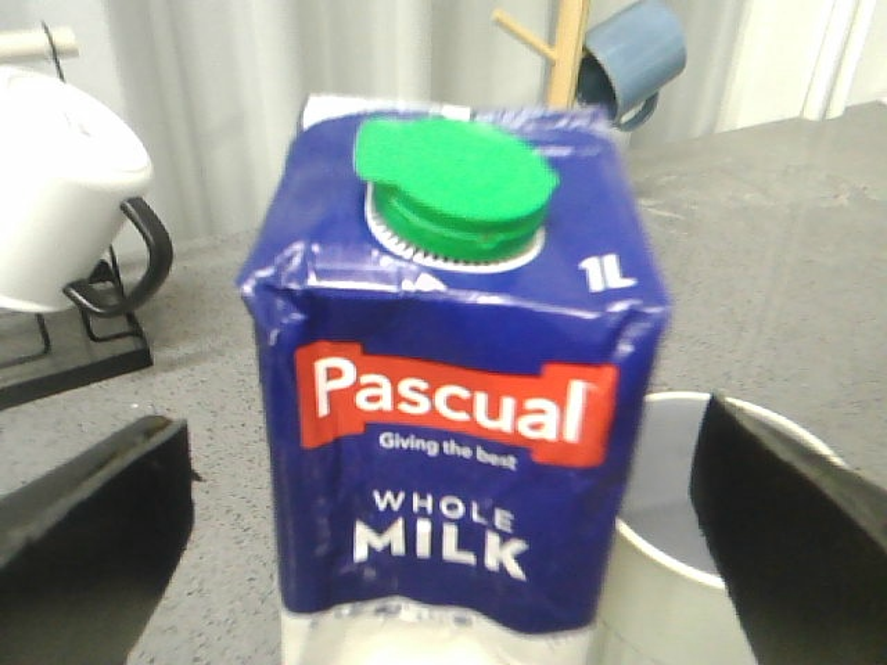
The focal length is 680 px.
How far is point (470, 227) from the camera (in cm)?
9.5
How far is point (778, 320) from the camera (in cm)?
49.5
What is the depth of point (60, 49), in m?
0.35
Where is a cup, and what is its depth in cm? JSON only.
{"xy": [75, 166], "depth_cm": 31.4}
